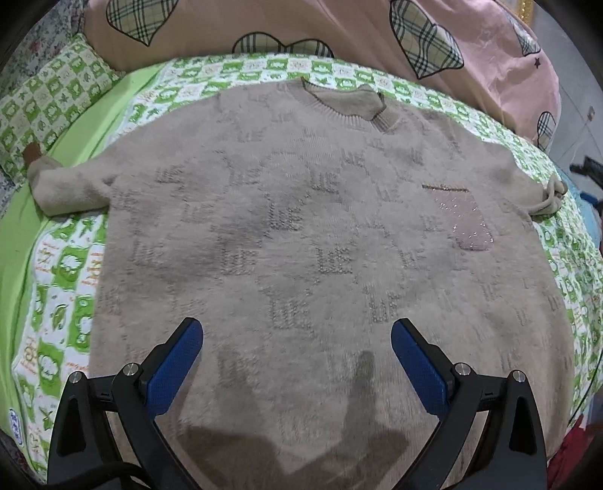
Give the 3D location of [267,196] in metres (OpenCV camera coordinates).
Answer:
(-0.023, -0.045, 0.178)

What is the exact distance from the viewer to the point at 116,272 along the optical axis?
13.3cm

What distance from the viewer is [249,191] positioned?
0.178 m

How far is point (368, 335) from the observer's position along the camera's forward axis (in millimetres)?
141

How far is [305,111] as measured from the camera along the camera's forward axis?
0.830 ft

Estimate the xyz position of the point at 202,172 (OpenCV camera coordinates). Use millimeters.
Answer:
(-79, -69, 179)

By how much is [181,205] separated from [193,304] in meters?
0.078

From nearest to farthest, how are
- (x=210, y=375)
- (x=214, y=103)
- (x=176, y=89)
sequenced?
1. (x=210, y=375)
2. (x=214, y=103)
3. (x=176, y=89)

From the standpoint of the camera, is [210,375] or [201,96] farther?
[201,96]

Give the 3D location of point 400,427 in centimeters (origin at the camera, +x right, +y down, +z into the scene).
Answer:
(6.5, 10.9, 10.6)

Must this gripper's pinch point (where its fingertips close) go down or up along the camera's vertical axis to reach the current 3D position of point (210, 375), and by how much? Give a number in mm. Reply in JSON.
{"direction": "down", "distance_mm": 37}

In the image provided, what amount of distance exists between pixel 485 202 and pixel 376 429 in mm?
286

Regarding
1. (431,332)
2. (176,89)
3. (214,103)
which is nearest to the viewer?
(431,332)

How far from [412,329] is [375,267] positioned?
7.6cm

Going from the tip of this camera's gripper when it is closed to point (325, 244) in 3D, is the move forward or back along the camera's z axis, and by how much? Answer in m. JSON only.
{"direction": "forward", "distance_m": 0.040}

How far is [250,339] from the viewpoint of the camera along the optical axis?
0.434 feet

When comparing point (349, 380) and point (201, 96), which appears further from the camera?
point (201, 96)

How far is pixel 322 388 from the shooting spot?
4.75 inches

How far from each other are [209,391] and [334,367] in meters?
0.076

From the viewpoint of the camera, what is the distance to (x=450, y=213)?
0.678 feet

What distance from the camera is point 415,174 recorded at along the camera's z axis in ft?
0.743

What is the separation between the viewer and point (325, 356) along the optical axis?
0.132 m

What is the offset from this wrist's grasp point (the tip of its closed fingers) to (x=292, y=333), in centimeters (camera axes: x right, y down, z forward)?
(-0.2, 1.4, 0.7)

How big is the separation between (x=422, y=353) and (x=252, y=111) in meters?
0.283

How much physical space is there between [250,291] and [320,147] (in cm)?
15.5

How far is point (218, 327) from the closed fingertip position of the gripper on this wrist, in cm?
4.9
